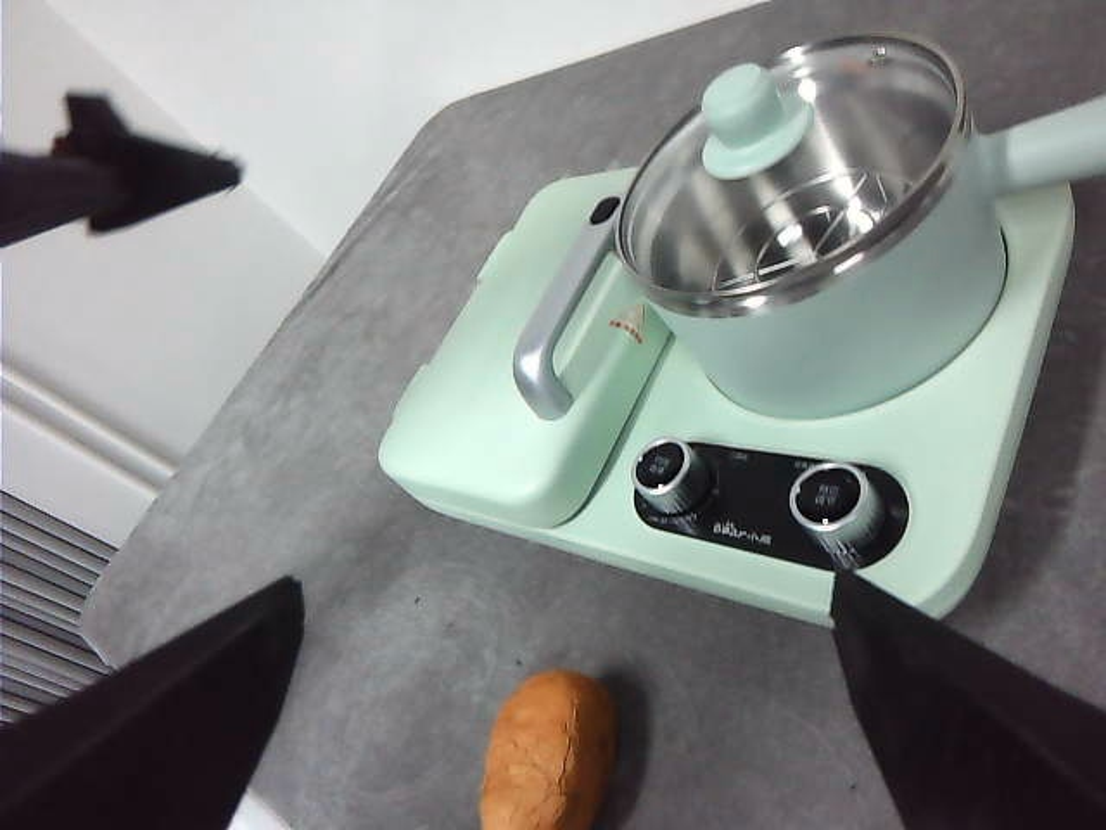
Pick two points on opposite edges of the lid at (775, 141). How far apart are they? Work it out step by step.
Physical size ≈ 9.6 cm
Endpoints: (729, 71), (856, 265)
Apparent size = sqrt((856 - 729)^2 + (265 - 71)^2) = 232 px
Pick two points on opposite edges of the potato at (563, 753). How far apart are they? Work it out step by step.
Physical size ≈ 6.0 cm
Endpoints: (489, 745), (613, 760)
Apparent size = sqrt((613 - 489)^2 + (760 - 745)^2) = 125 px
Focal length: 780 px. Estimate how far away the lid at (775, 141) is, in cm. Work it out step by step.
Depth = focal length * physical size / apparent size = 780 * 9.6 / 232 = 32.3 cm
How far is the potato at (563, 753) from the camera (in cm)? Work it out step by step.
Depth = focal length * physical size / apparent size = 780 * 6.0 / 125 = 37.4 cm
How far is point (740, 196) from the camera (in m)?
0.354
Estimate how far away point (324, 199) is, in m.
1.478
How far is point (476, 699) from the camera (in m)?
0.458
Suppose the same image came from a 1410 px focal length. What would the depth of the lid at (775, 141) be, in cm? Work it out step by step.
Depth = focal length * physical size / apparent size = 1410 * 9.6 / 232 = 58.3 cm
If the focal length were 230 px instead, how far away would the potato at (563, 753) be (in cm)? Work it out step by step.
Depth = focal length * physical size / apparent size = 230 * 6.0 / 125 = 11.0 cm
